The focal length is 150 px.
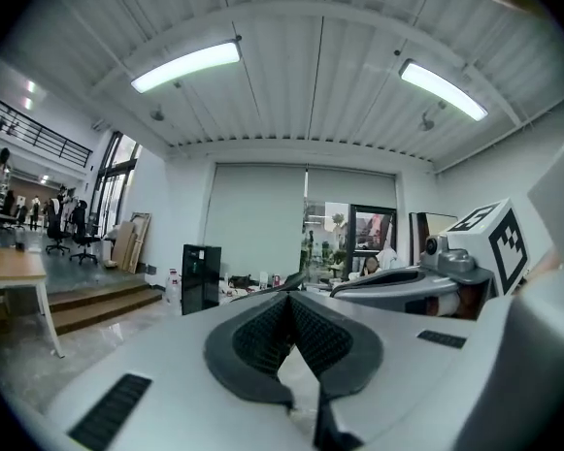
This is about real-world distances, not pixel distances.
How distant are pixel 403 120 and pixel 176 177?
3.952 meters

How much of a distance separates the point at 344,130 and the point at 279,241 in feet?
6.801

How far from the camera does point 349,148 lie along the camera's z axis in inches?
86.51

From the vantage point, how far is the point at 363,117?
1601 millimetres

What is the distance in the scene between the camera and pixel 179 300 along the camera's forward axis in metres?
1.794

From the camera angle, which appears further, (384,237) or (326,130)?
(384,237)

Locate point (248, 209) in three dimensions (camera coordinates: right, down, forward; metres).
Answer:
(-0.576, -0.270, 2.525)

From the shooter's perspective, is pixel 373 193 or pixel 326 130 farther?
pixel 373 193

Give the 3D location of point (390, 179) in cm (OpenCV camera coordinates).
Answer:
(211.2, -88.5, 239.2)

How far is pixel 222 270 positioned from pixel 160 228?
1.476 meters

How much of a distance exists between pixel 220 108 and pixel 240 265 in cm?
245.4

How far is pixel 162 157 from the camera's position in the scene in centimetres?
237.9

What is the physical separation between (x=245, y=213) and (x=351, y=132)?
2.222m

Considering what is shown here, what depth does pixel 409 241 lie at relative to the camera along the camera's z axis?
204.2 cm

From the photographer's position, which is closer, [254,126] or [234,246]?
[254,126]

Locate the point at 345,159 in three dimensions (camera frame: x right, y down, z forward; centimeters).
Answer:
(107.9, -113.5, 227.1)

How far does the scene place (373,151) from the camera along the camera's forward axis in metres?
2.173

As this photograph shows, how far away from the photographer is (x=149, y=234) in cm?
237.2

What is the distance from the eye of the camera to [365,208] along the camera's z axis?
7.946 feet

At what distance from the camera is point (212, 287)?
6.084 ft

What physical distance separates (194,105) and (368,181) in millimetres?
3088
